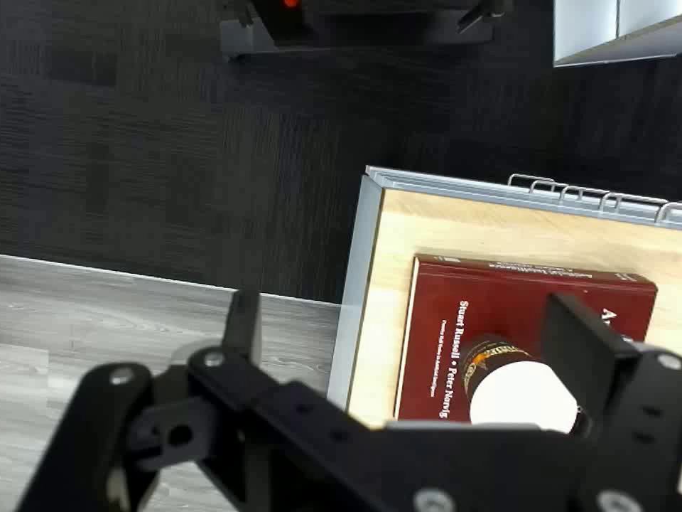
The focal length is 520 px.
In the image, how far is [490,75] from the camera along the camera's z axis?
1394 millimetres

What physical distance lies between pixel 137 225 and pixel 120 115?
11.94 inches

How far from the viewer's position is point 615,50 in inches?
47.59

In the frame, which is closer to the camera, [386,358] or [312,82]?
[386,358]

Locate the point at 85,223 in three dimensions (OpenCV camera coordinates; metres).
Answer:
(-0.726, -0.092, 1.435)

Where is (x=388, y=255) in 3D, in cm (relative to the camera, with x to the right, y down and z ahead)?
(5.2, 0.0, 57.6)

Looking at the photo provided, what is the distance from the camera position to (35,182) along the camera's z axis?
55.40 inches

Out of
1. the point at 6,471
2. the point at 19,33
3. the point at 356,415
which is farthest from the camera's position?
the point at 6,471

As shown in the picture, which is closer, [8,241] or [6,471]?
[8,241]

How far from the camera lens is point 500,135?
1.427 meters

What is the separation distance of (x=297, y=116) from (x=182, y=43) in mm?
354

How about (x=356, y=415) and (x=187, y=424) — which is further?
(x=356, y=415)

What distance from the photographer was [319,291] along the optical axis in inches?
58.92

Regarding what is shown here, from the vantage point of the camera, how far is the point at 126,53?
1.348 metres

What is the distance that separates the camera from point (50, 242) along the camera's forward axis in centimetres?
144.3

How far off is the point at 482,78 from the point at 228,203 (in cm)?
75.5

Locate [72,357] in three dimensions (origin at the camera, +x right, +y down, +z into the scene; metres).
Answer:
(-0.812, 0.306, 1.520)

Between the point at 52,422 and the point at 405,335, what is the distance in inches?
57.30

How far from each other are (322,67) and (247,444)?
138.1 cm

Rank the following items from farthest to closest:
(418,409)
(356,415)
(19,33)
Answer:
(19,33)
(356,415)
(418,409)

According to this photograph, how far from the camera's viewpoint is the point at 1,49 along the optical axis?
133.5 centimetres

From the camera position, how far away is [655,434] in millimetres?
90

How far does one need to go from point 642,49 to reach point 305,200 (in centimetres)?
86.5
